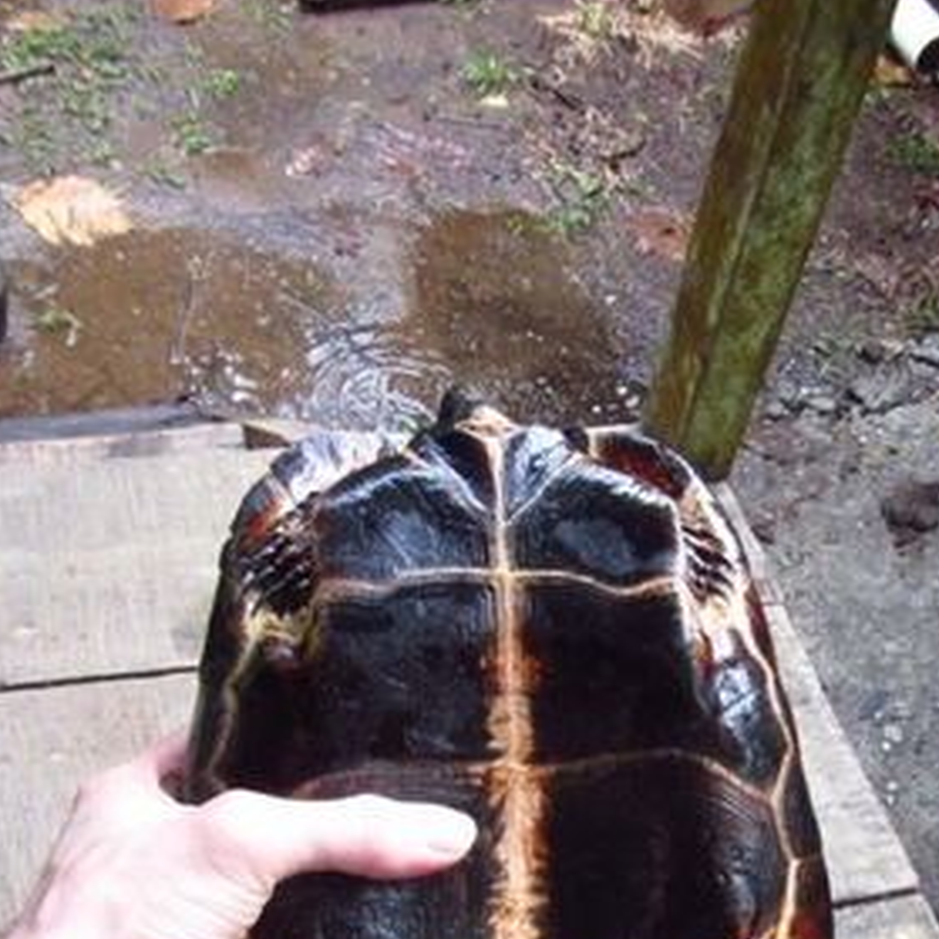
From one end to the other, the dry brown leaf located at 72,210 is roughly 12 centimeters.
